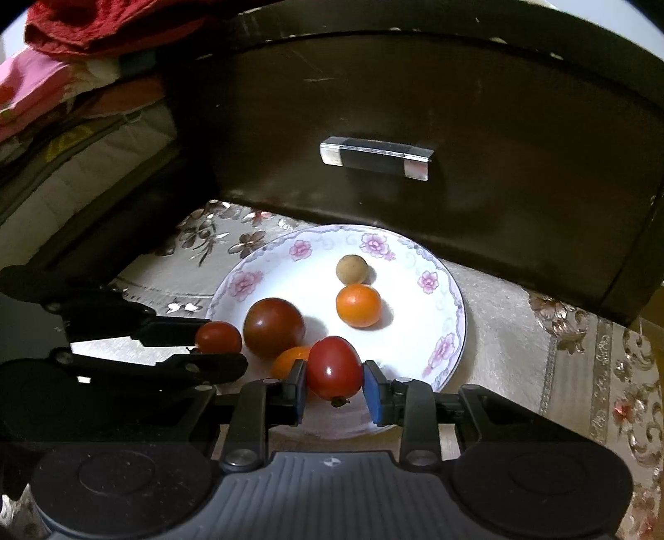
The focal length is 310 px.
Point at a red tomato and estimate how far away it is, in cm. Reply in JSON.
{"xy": [335, 374], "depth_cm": 13.0}
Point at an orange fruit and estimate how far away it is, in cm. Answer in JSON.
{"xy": [358, 300], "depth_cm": 20.7}
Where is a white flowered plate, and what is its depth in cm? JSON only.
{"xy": [418, 338], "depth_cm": 20.6}
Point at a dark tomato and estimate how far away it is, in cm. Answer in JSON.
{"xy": [218, 338], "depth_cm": 16.9}
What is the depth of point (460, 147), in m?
0.189
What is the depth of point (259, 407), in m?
0.078
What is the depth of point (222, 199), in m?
0.368
